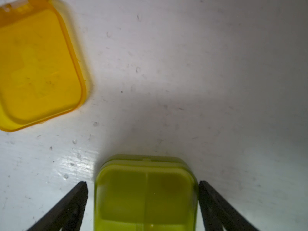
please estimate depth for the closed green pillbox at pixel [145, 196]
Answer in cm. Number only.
8.5
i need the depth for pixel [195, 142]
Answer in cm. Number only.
10.5
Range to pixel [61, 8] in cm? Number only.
8.5
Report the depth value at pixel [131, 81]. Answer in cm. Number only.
9.5
